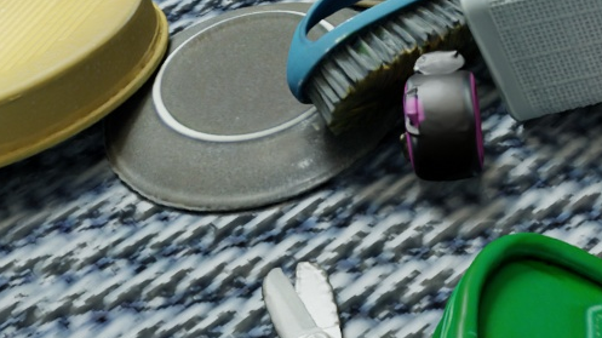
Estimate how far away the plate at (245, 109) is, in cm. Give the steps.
Edges: (107, 157), (308, 3)
Actual size ≈ 14.4 cm
Size in the image = √((308 − 107)² + (157 − 3)²) = 253 px
Focal length ≈ 1110 px
Distance from the camera = focal length × actual size / size in the image = 1110 × 14.4 / 253 = 63.2 cm
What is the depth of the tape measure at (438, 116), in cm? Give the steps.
Edges: (435, 51), (450, 181)
Actual size ≈ 6.6 cm
Size in the image = √((450 − 435)² + (181 − 51)²) = 131 px
Distance from the camera = focal length × actual size / size in the image = 1110 × 6.6 / 131 = 55.9 cm
